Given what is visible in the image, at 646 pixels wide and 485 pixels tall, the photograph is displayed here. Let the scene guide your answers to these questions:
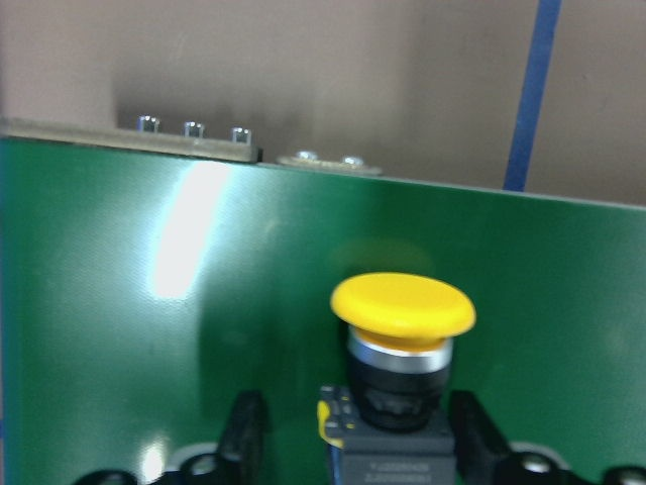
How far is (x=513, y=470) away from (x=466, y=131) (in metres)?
0.149

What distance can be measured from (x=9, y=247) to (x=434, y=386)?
0.136 metres

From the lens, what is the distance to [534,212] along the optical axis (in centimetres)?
15.1

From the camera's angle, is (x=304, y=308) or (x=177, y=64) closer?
(x=304, y=308)

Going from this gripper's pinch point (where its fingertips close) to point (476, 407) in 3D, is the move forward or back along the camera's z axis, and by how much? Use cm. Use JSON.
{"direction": "back", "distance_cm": 2.1}

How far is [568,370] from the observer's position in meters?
0.162

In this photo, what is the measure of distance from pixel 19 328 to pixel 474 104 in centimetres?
19.9

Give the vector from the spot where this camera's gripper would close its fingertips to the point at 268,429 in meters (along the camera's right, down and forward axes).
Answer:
(-0.032, 0.006, 0.000)

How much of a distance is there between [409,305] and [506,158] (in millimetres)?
116

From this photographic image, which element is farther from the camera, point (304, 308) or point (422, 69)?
point (422, 69)

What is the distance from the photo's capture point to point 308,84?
0.677 ft

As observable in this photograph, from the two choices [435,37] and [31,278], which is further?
[435,37]

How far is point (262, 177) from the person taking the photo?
5.70 inches

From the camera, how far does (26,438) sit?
6.18 inches

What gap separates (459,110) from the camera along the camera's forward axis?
212 millimetres

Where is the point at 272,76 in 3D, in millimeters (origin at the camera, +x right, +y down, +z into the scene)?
(-23, -74, 205)

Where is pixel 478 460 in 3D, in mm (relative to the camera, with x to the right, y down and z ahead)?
(41, 58, 126)

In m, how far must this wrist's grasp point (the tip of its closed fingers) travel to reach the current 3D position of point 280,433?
0.029

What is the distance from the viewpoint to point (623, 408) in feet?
0.543

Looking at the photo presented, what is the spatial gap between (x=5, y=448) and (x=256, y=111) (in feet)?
0.518

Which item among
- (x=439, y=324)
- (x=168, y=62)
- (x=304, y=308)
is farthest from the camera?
(x=168, y=62)

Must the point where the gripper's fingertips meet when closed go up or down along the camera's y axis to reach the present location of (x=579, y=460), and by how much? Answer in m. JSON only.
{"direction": "down", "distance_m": 0.020}

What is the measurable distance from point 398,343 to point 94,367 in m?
0.099

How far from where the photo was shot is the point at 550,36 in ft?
0.681

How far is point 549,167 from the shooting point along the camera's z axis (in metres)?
0.218

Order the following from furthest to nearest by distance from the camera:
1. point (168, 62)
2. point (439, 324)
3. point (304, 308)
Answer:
point (168, 62) → point (304, 308) → point (439, 324)

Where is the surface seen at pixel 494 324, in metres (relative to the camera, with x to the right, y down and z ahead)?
(0.057, 0.027, 0.158)
